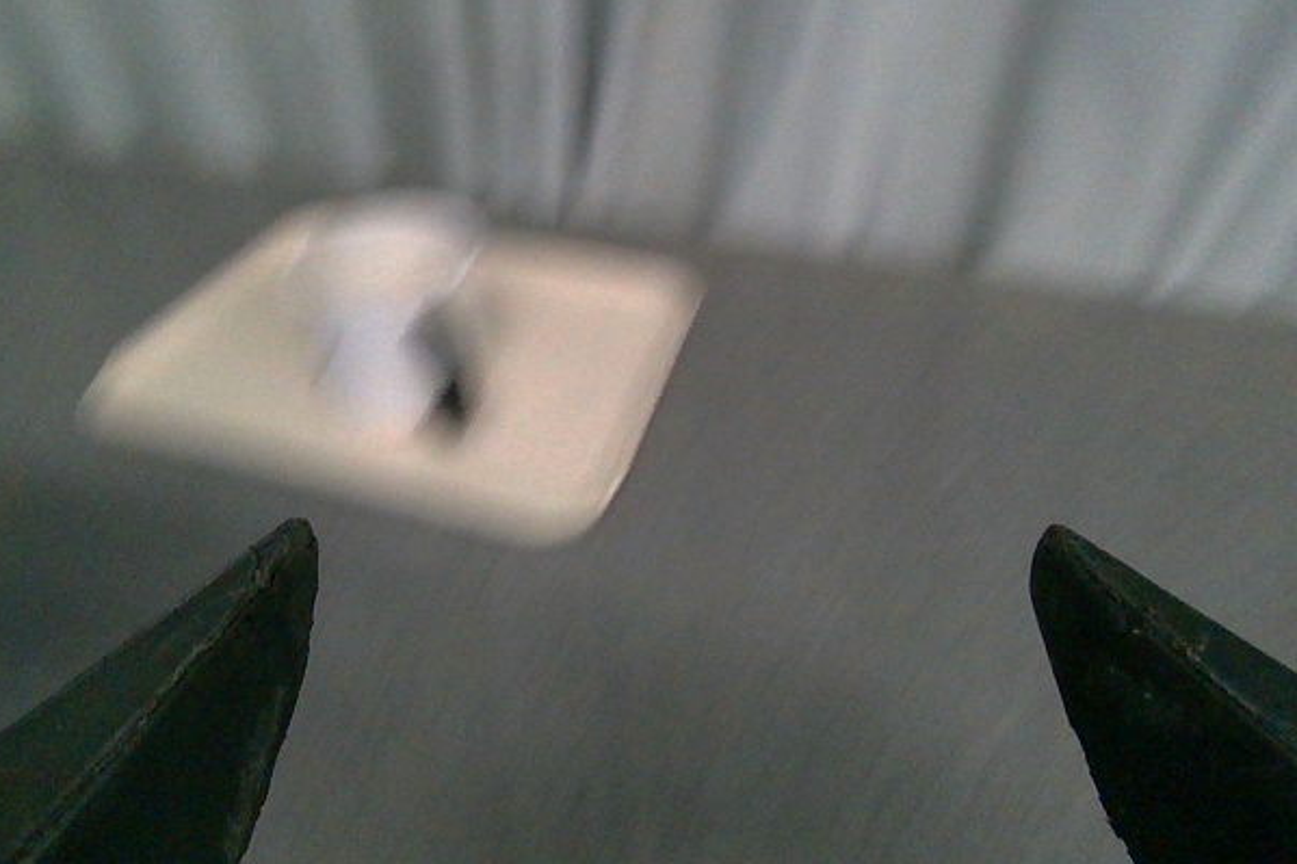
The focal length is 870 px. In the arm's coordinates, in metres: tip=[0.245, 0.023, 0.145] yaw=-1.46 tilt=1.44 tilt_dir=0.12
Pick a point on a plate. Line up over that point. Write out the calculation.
Plate: pixel (564, 388)
Spot straight below the gripper: below the image
Offset right in the image ≈ -0.028 m
Offset up in the image ≈ 0.253 m
Image right, in the arm's axes = (cos(yaw), sin(yaw)) = (cos(-1.46), sin(-1.46)) = (0.111, -0.994)
Image up, in the arm's axes = (-sin(yaw), cos(yaw)) = (0.994, 0.111)
Move = offset right × image right + offset up × image up = -0.028 × (0.111, -0.994) + 0.253 × (0.994, 0.111) = (0.248, 0.056) m
Target = tip + move = (0.245, 0.023) + (0.248, 0.056) = (0.493, 0.079) m
Length of the move = √(0.248² + 0.056²) = 0.254 m
Lined up already (within 0.02 m)? 0.254 ≥ 0.02, so no
